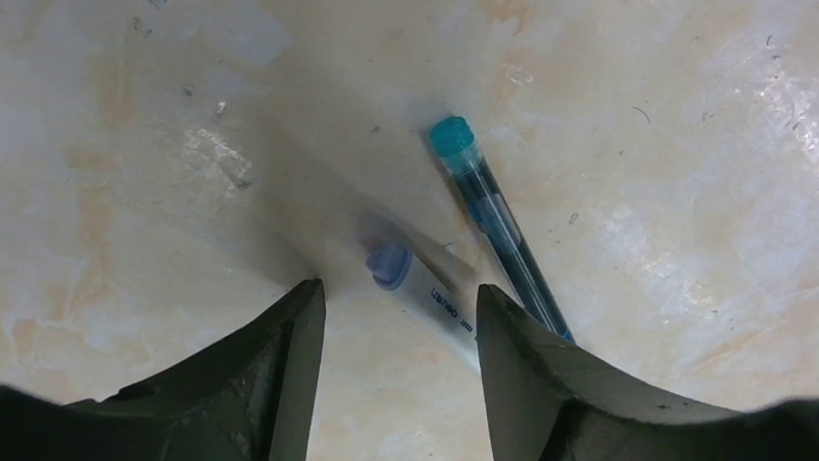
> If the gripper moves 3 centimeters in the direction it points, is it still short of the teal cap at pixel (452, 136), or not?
no
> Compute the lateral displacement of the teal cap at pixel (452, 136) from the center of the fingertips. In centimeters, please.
1.3 centimeters right or so.
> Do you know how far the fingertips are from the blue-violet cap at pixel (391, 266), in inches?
0.4 inches, roughly.
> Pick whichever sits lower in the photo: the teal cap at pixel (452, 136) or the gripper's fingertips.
In the photo, the gripper's fingertips appear lower than the teal cap at pixel (452, 136).
